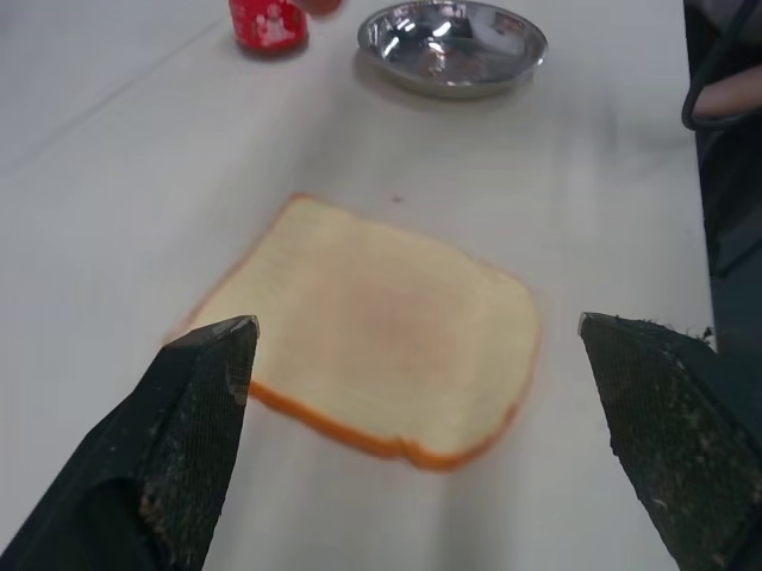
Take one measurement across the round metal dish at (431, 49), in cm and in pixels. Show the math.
Physical size ≈ 14.0 cm
Opposite edges: (360, 49), (545, 49)
Size in the image = 545 − 360 = 185 px
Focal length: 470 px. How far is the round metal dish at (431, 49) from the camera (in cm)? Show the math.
Distance from the camera = focal length × physical size ÷ size in the image = 470 × 14.0 ÷ 185 = 35.6 cm
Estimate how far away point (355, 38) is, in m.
0.406
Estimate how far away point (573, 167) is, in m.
0.300
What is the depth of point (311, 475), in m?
0.175
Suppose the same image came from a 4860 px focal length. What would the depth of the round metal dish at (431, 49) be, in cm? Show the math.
Distance from the camera = focal length × physical size ÷ size in the image = 4860 × 14.0 ÷ 185 = 367.8 cm
